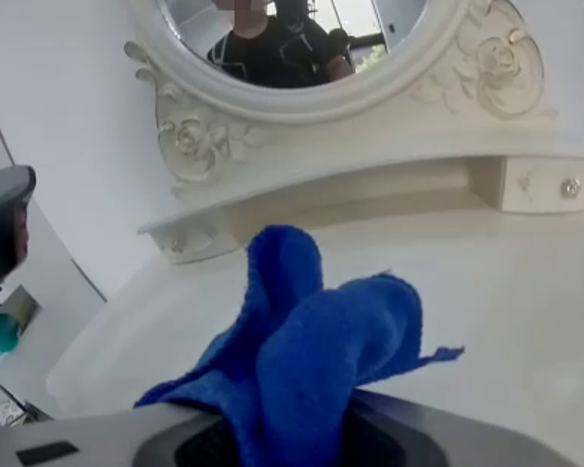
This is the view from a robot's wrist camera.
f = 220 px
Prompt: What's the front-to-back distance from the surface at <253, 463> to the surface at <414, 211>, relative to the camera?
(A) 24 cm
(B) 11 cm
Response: (A) 24 cm

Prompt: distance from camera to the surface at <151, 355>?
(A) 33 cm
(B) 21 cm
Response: (B) 21 cm

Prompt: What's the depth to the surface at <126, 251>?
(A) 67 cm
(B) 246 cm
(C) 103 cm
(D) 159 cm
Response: (A) 67 cm

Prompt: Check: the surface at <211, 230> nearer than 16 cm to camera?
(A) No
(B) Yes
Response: (A) No

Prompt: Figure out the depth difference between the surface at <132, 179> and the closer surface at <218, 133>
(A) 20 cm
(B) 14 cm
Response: (B) 14 cm

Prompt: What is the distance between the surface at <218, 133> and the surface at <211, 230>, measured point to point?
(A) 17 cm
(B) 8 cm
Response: (A) 17 cm

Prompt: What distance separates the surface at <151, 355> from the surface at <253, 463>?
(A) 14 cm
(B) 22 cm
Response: (B) 22 cm

